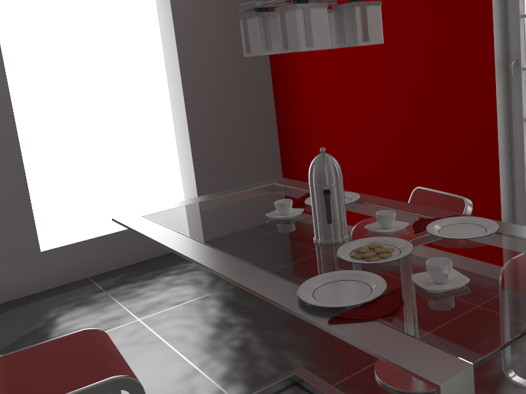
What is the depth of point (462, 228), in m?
1.734
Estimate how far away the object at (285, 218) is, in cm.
209.9
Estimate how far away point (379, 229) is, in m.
1.824
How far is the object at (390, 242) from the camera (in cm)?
162.3
